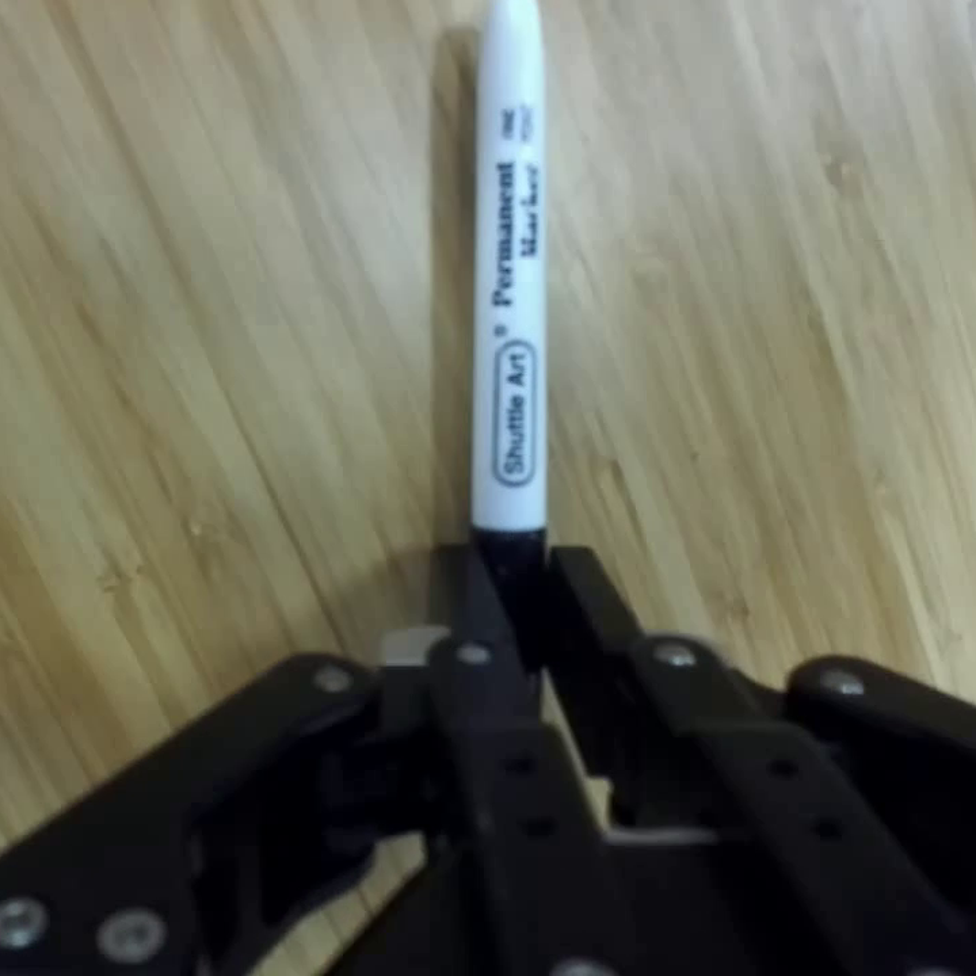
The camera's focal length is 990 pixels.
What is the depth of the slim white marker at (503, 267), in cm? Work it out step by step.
Physical size ≈ 1.1 cm
Endpoints: (475, 267), (545, 267)
Size in the image = 545 - 475 = 70 px
Depth = focal length * physical size / size in the image = 990 * 1.1 / 70 = 15.6 cm
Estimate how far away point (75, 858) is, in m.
0.09
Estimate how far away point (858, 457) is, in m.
0.20
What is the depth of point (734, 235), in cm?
18.7
